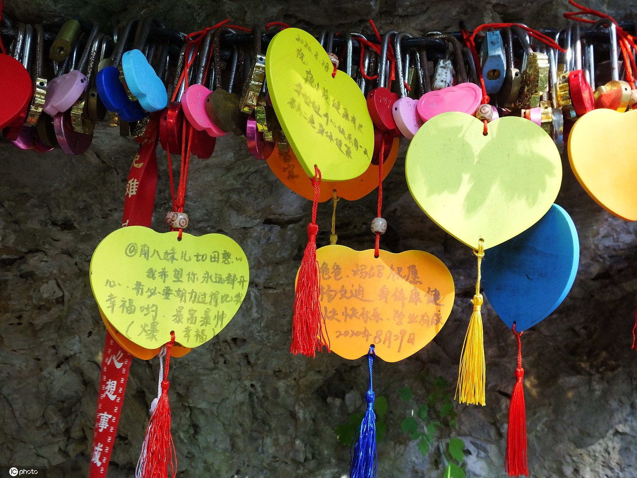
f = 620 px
camera to the red tassel at pixel column 309, row 295 distance pls
[cm] Answer in JSON.
=> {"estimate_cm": 38.5}
The yellow tassel at pixel column 473, row 349 and the red string at pixel column 380, row 190: distance? [cm] Answer in JSON.
=> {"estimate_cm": 12.4}
How far from the camera would you say the red padlock at pixel column 383, row 96 is? [cm] Answer in JSON.
=> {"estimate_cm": 41.3}
Order the point at column 581, row 289 and the yellow tassel at pixel column 473, row 349 by distance to the camera: which is closest? Answer in JSON.
=> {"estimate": "yellow tassel at pixel column 473, row 349"}
Measured from the camera, is the point at column 35, row 402 farther than the point at column 378, row 329? Answer in JSON.
=> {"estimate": true}
Which is nearer to the camera, would you say: the red string at pixel column 380, row 190 or the point at column 51, row 303? Answer in JSON.
=> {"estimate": "red string at pixel column 380, row 190"}
